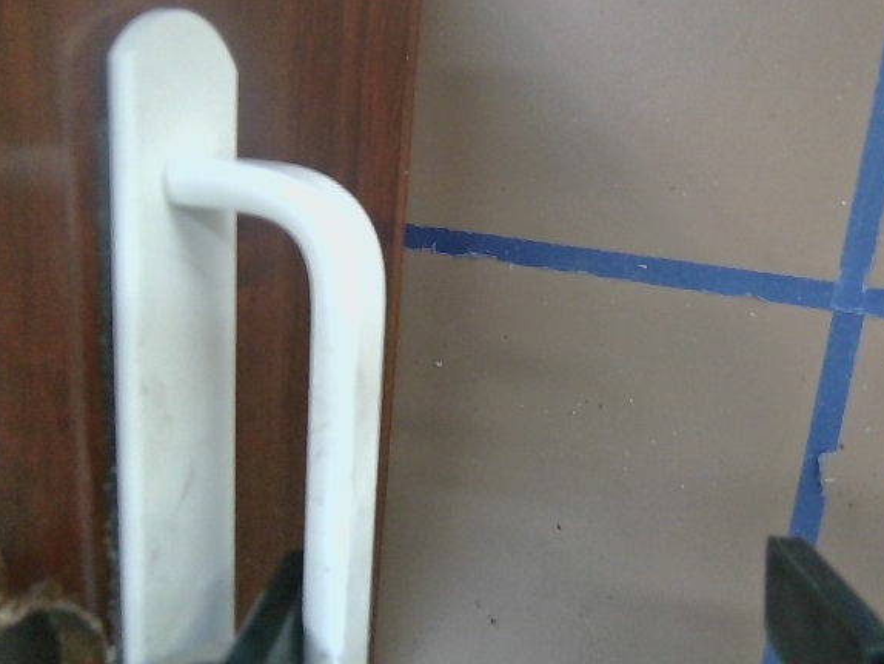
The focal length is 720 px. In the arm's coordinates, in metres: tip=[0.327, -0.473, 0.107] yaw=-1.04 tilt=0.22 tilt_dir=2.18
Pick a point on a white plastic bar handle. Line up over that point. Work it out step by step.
White plastic bar handle: at (180, 185)
Going straight down, the gripper lands at: (589, 415)
Gap right in the picture ≈ -0.051 m
Gap up in the picture ≈ 0.082 m
Picture right, in the arm's axes = (cos(yaw), sin(yaw)) = (cos(-1.04), sin(-1.04)) = (0.506, -0.862)
Picture up, in the arm's axes = (-sin(yaw), cos(yaw)) = (0.862, 0.506)
Move = gap right * picture right + gap up * picture up = -0.051 * (0.506, -0.862) + 0.082 * (0.862, 0.506) = (0.045, 0.085) m
Goal = tip + move = (0.327, -0.473) + (0.045, 0.085) = (0.372, -0.388) m
Length of the move = sqrt(0.045^2 + 0.085^2) = 0.096 m
Already lined up (within 0.02 m)? 0.096 >= 0.02, so no
